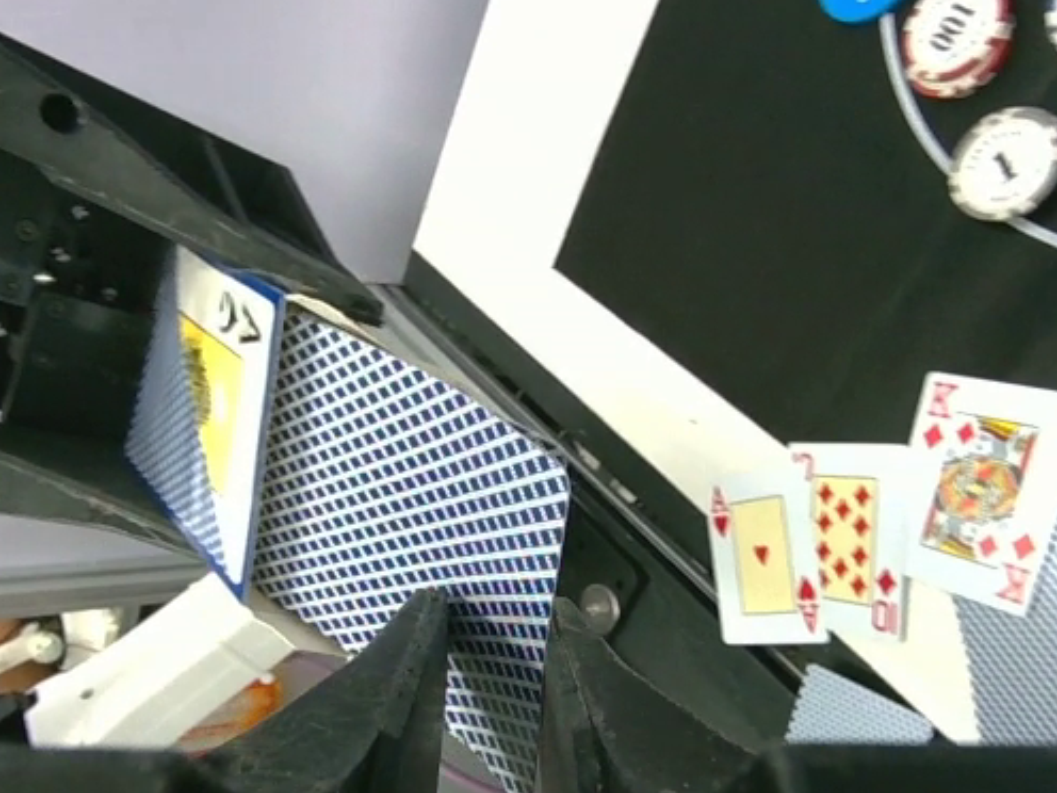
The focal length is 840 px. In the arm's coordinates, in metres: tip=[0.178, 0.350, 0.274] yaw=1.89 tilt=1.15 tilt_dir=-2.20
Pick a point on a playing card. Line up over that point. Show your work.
Playing card: at (994, 444)
Spot straight below the gripper: (492, 609)
Error right in the image ≈ -0.026 m, ignoring height (the point only appears right of the landing spot because of the viewpoint)
Error up in the image ≈ 0.039 m
Image right, in the arm's axes = (cos(yaw), sin(yaw)) = (cos(1.89), sin(1.89)) = (-0.314, 0.949)
Image up, in the arm's axes = (-sin(yaw), cos(yaw)) = (-0.949, -0.314)
Move = error right × image right + error up × image up = -0.026 × (-0.314, 0.949) + 0.039 × (-0.949, -0.314) = (-0.029, -0.037) m
New position = tip + move = (0.178, 0.350) + (-0.029, -0.037) = (0.149, 0.313) m
Length of the move = √((-0.029)² + (-0.037)²) = 0.047 m
Lined up before moving (within 0.02 m)? 0.047 ≥ 0.02, so no
